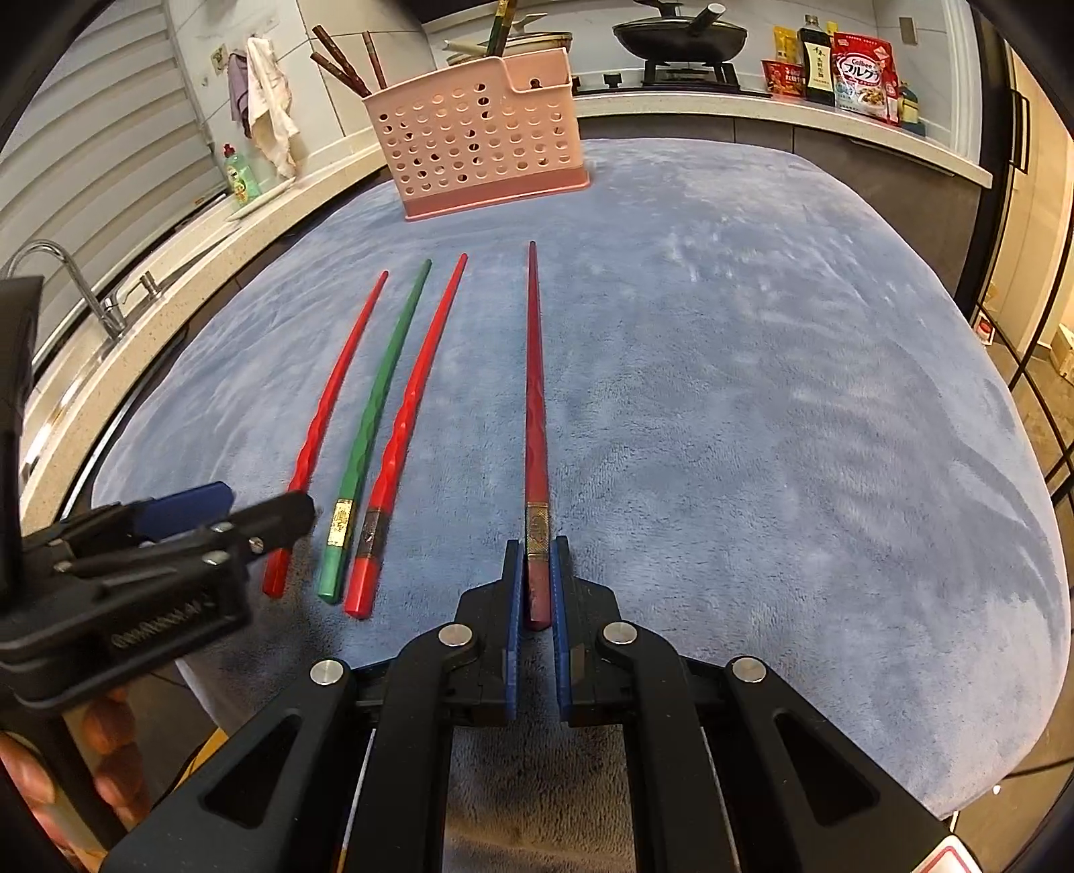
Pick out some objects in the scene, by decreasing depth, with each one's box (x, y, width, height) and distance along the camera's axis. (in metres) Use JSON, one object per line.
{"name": "green dish soap bottle", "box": [224, 144, 38, 63], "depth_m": 0.717}
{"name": "pink plastic basket", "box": [364, 49, 225, 171], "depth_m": 0.280}
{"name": "bright red chopstick", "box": [525, 241, 27, 390], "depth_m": 0.137}
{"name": "green chopstick", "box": [317, 259, 115, 345], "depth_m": 0.130}
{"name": "bright red chopstick", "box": [262, 271, 127, 327], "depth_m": 0.130}
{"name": "bright red chopstick", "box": [344, 254, 124, 365], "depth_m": 0.122}

